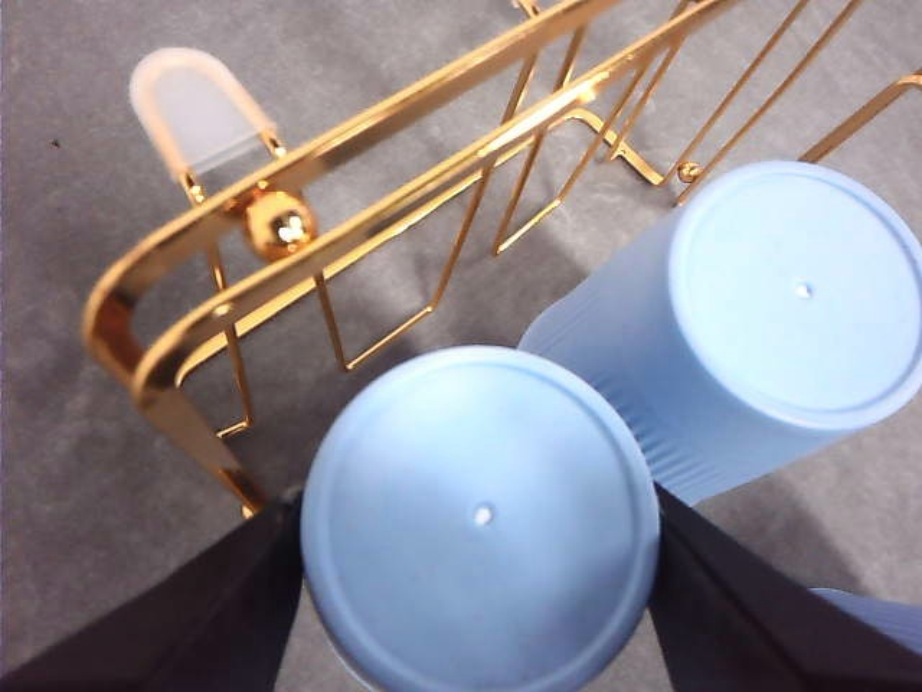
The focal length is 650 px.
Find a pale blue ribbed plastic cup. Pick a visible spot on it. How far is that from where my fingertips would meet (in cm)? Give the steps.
Where the fingertips would meet: pixel (476, 503), depth ≈ 12.3 cm
Pale blue ribbed plastic cup: pixel (746, 335), depth ≈ 12.4 cm
Forward = object depth - fingertip depth = 12.4 - 12.3 = 0.1 cm
Right of the fingertips ≈ 5.1 cm
Down from the fingertips ≈ -3.2 cm
Straight-line distance = √(forward² + right² + down²) = √(0.1² + 5.1² + (-3.2)²) = 6.0 cm
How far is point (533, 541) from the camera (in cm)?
10.3
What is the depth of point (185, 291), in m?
0.26
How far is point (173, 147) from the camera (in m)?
0.11
